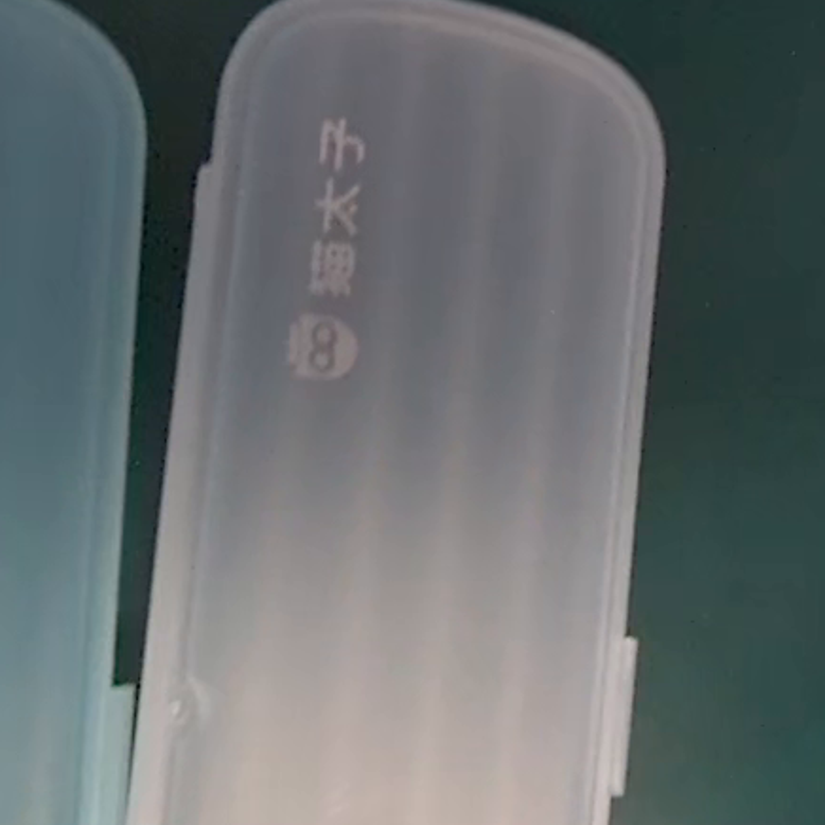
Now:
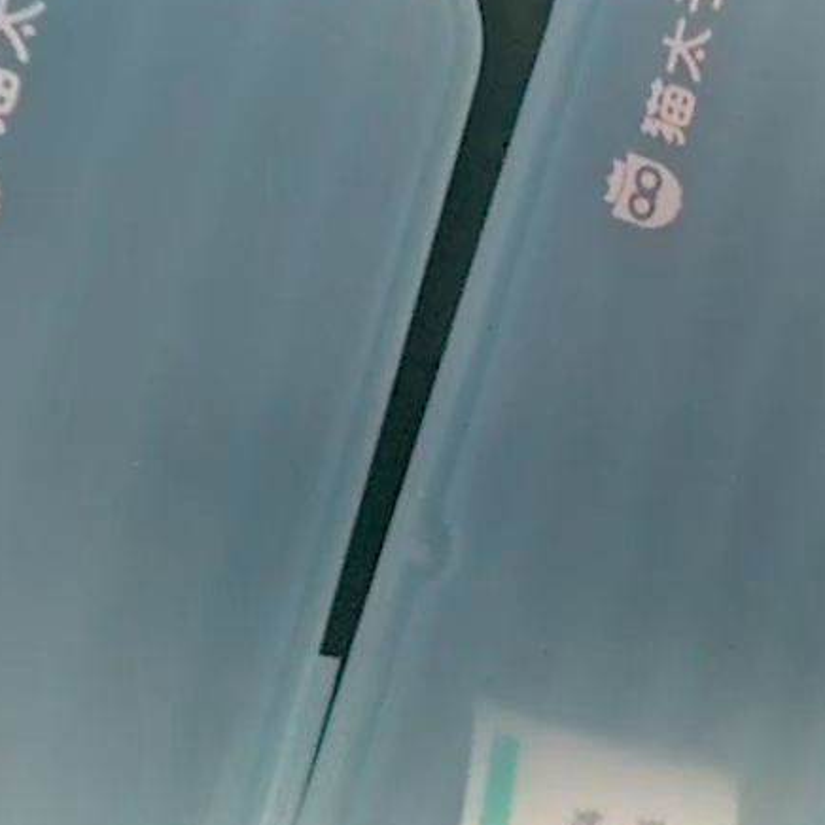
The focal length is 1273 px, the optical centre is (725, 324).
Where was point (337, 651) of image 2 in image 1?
out of view
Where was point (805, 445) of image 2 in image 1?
out of view
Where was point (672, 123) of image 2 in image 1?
out of view
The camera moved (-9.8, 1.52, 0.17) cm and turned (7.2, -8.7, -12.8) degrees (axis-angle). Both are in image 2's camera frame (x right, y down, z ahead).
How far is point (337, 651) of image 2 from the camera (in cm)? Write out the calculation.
Match in image 1: out of view, so can't triangulate
Depth by eye: about 16.4 cm
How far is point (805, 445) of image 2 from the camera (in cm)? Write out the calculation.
Match in image 1: out of view, so can't triangulate
Depth by eye: about 18.1 cm
